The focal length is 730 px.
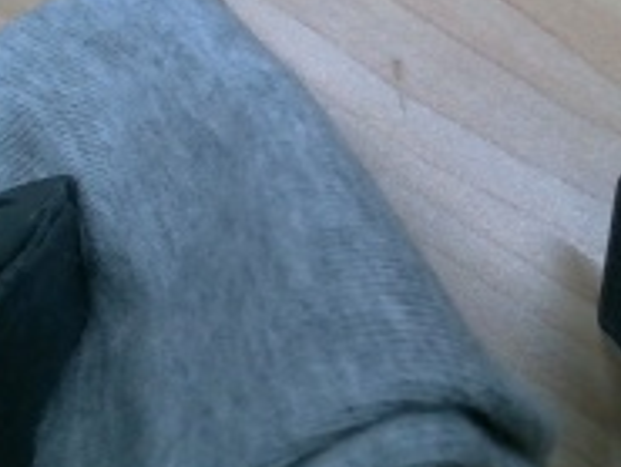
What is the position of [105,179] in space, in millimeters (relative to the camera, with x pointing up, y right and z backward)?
(7, -27, -97)

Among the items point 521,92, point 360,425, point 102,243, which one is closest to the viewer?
point 360,425

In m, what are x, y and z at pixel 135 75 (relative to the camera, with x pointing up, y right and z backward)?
(0.022, -0.025, -0.100)

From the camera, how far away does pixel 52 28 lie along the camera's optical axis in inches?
4.05

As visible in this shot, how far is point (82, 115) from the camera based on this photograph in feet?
0.325

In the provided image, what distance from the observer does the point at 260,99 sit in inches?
3.79

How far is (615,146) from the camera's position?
0.378ft

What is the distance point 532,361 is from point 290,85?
5.1 centimetres

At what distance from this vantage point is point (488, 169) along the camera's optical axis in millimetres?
115

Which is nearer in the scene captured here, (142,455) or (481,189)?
(142,455)

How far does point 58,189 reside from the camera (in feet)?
0.291

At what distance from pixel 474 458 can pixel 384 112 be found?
0.201 ft

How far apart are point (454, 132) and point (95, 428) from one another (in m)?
0.069

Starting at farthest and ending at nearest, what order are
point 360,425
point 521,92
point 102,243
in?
point 521,92, point 102,243, point 360,425

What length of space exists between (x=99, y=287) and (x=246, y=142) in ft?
0.087

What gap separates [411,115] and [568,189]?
27 millimetres

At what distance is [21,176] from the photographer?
0.097m

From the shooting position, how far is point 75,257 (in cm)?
8.9

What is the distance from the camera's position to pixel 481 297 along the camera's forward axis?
0.108m

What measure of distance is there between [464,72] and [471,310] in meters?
0.040

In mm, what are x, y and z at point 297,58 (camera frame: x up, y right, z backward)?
(30, -2, -122)

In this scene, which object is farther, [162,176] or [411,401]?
[162,176]

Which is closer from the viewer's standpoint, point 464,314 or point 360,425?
point 360,425
